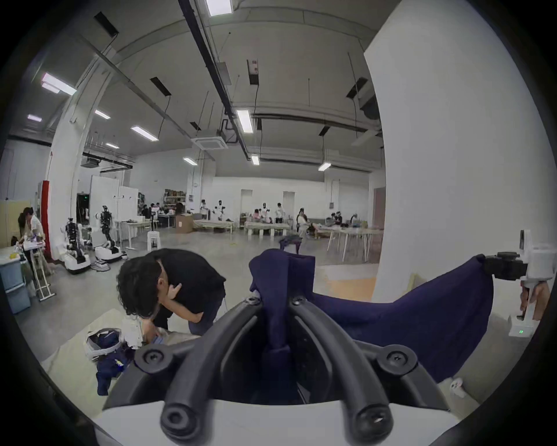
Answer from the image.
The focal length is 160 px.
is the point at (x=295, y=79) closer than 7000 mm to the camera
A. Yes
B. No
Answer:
A
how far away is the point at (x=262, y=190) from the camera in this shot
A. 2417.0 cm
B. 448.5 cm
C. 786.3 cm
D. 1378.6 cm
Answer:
C
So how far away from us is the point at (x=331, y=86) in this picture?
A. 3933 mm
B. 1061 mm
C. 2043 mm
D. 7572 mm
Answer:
A
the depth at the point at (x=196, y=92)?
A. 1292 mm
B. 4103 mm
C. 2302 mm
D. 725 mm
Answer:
B
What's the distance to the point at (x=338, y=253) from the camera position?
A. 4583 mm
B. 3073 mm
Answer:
A
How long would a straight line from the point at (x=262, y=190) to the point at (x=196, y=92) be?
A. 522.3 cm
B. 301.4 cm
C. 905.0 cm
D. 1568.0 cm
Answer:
A
